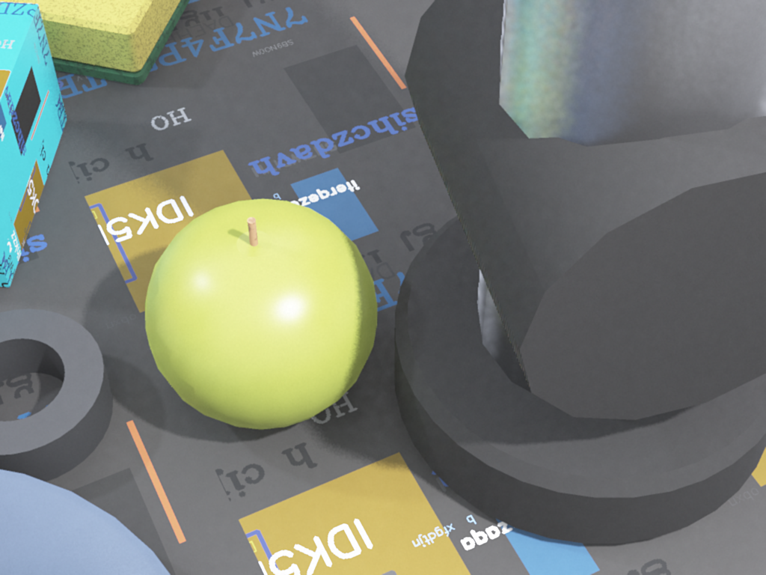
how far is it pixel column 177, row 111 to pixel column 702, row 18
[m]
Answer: 0.288
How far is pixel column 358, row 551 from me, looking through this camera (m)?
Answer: 0.408
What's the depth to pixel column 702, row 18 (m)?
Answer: 0.283
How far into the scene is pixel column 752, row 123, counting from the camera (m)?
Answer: 0.312
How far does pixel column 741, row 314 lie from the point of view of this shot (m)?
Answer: 0.344
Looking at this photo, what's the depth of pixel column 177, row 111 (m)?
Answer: 0.529
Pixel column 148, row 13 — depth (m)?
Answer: 0.529
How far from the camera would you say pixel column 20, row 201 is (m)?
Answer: 0.477
